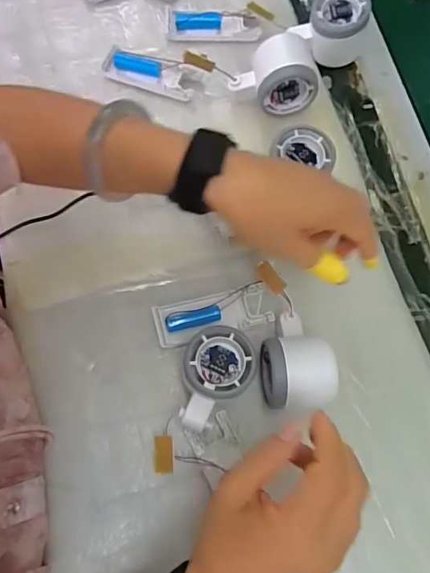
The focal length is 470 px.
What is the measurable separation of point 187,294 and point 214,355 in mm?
79

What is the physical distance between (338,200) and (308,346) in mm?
127

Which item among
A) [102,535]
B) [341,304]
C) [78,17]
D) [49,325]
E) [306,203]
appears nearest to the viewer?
[306,203]

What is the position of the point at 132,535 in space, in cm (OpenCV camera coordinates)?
(-6.8, 20.4, 36.4)

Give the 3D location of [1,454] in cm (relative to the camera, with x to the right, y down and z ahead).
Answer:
(-14.4, 11.4, 30.0)

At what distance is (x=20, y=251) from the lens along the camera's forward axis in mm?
433

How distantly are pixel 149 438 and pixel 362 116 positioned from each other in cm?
40.0

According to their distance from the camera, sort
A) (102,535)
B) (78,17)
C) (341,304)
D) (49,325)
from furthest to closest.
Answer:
1. (78,17)
2. (341,304)
3. (49,325)
4. (102,535)

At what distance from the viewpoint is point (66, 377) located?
395 mm

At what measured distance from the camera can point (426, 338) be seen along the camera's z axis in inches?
17.31

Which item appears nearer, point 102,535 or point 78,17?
point 102,535

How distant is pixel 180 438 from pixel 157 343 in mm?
84

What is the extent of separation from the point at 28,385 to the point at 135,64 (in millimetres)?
346

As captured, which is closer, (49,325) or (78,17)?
(49,325)

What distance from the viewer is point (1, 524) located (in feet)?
0.95

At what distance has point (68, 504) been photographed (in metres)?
0.37

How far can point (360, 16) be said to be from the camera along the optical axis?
0.50 metres

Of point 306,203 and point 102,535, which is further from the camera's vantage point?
point 102,535

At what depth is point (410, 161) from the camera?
50.5cm

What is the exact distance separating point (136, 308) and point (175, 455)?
0.439ft

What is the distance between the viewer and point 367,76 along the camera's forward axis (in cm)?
54.2

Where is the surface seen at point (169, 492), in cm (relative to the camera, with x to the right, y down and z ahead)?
(-3.9, 17.3, 37.6)

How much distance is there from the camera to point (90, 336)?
40.9cm
